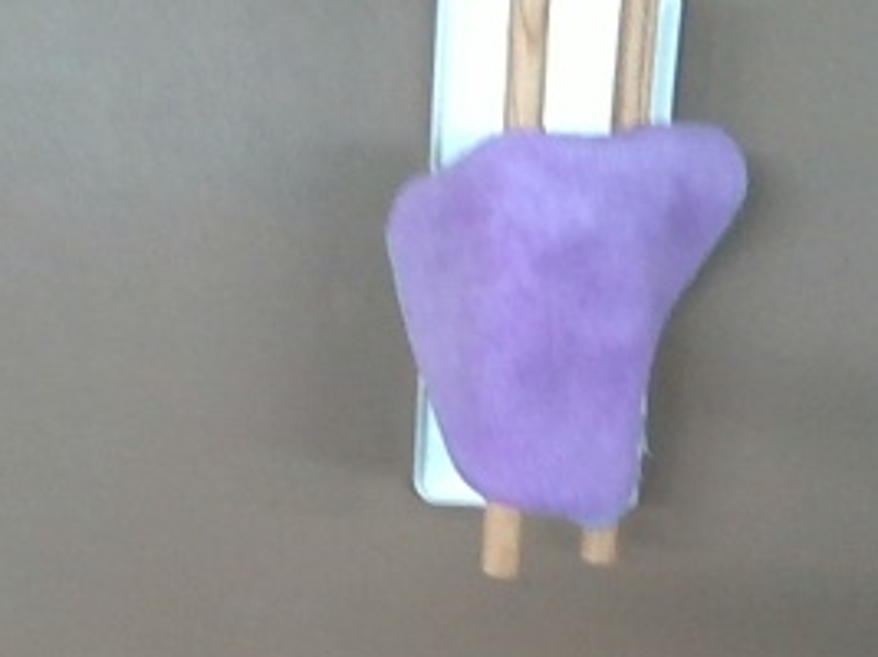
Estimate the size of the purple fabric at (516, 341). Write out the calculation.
Actual size ≈ 13.1 cm
Endpoints: (467, 478), (591, 138)
Apparent size = √((591 − 467)² + (478 − 138)²) = 362 px
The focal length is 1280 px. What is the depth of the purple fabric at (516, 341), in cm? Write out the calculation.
Depth = focal length × actual size ÷ apparent size = 1280 × 13.1 ÷ 362 = 46.3 cm
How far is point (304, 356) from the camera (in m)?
0.603
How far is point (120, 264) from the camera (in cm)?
59.7
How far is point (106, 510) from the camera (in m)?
0.625
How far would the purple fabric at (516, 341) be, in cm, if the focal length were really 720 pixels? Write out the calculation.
Depth = focal length × actual size ÷ apparent size = 720 × 13.1 ÷ 362 = 26.1 cm
